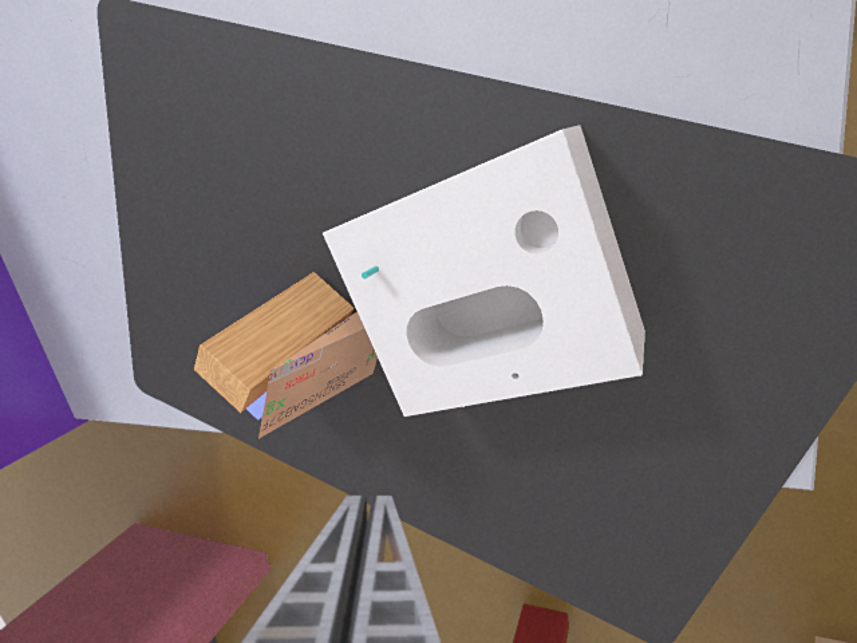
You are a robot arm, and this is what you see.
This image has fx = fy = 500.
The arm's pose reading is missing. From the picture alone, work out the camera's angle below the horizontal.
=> Approximately 58 degrees
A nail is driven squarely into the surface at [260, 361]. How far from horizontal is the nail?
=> Approximately 12 degrees
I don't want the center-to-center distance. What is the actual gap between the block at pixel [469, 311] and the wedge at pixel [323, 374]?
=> Approximately 2 cm
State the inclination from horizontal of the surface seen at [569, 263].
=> Approximately 0 degrees
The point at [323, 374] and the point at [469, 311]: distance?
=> Approximately 11 cm
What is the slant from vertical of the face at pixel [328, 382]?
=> Approximately 11 degrees
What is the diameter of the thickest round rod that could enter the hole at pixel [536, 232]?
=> Approximately 2 cm
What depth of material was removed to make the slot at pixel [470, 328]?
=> Approximately 5 cm
